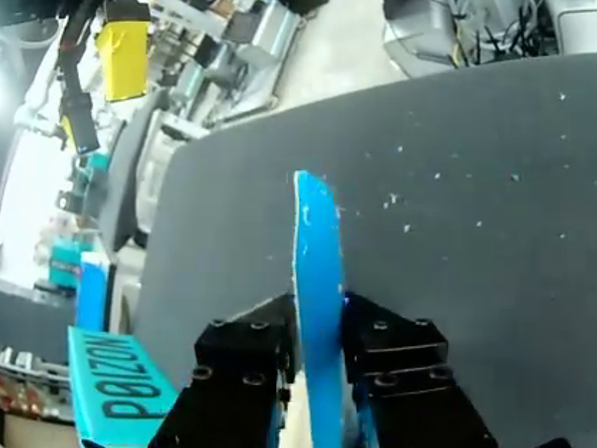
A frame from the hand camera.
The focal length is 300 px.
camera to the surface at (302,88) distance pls 1582 mm
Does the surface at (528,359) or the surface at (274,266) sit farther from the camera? The surface at (274,266)
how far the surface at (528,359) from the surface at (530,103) 155 mm
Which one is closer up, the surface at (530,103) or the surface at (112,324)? The surface at (530,103)
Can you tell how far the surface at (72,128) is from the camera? 166 mm
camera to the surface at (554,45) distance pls 527 mm
